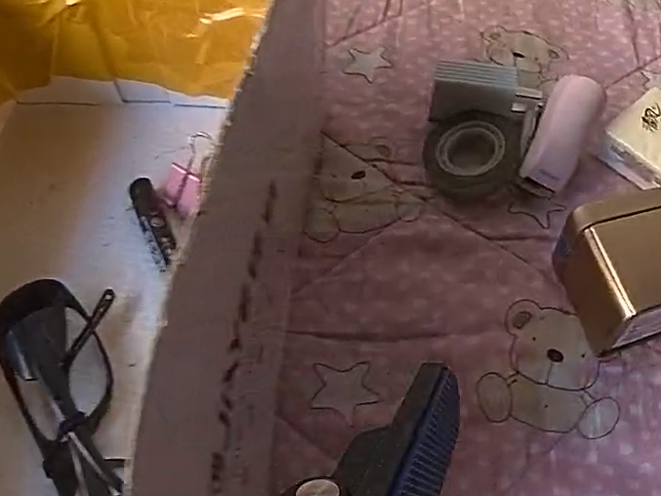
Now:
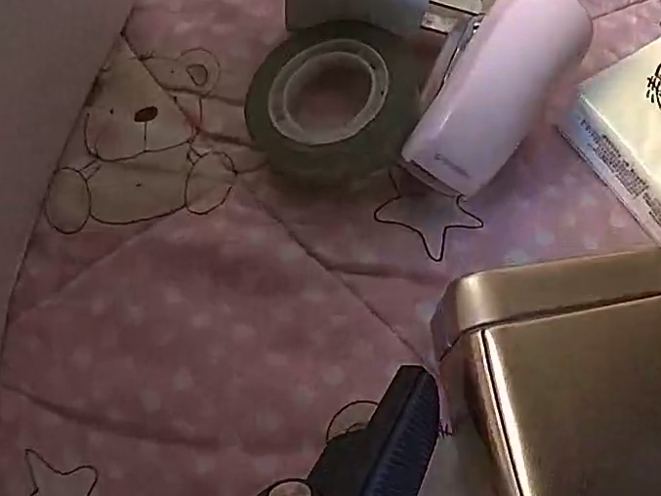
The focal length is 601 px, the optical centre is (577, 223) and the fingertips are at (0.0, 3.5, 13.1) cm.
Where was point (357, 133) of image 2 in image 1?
[492, 168]
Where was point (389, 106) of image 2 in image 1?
[506, 153]
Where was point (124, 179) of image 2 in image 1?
[356, 209]
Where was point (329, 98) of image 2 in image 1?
[466, 153]
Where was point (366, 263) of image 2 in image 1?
[509, 233]
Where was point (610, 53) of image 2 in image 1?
[616, 108]
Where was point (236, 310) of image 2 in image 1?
[442, 266]
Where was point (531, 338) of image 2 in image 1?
[608, 231]
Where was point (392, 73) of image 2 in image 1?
[505, 136]
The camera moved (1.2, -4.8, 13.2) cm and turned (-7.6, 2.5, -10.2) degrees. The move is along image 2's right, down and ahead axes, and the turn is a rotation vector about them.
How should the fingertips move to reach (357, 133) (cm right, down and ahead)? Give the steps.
In image 1: (492, 168)
Lens distortion: too large to triangulate
Estimated depth ≈ 14.2 cm
Right of the camera ≈ -5.5 cm
Down from the camera ≈ -2.3 cm
From the fingertips = (right, down, depth) − fingertips = (-5.5, -2.3, 14.2) − (0.0, 3.5, 13.1) = (-5.5, -5.8, 1.1) cm
Between the fingers? no
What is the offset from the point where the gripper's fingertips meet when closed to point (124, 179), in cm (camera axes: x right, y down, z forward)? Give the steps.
In image 1: (356, 209)
Lens distortion: too large to triangulate
Estimated depth ≈ 12.7 cm
Right of the camera ≈ -12.1 cm
Down from the camera ≈ -1.2 cm
From the fingertips = (right, down, depth) − fingertips = (-12.1, -1.2, 12.7) − (0.0, 3.5, 13.1) = (-12.1, -4.7, -0.4) cm
Between the fingers? no
